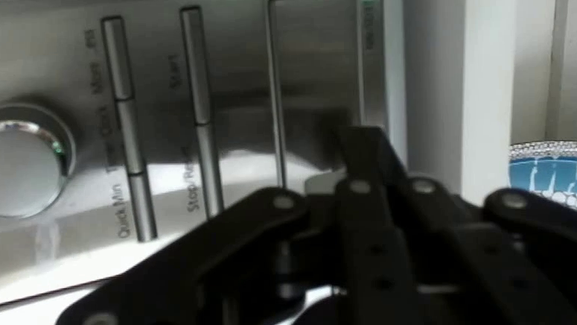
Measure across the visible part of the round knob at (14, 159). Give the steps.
Real size ~ 2.9 cm
Endpoints: (2, 216), (27, 103)
Size in the image = sqrt((27 - 2)**2 + (216 - 103)**2) = 116 px
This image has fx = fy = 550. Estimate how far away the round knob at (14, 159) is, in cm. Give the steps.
Distance from the camera = focal length * real size / size in the image = 550 * 2.9 / 116 = 13.8 cm
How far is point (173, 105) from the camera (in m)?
0.158
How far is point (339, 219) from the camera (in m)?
0.108
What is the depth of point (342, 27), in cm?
16.9
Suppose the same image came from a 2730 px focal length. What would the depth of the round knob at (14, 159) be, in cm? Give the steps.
Distance from the camera = focal length * real size / size in the image = 2730 * 2.9 / 116 = 68.2 cm
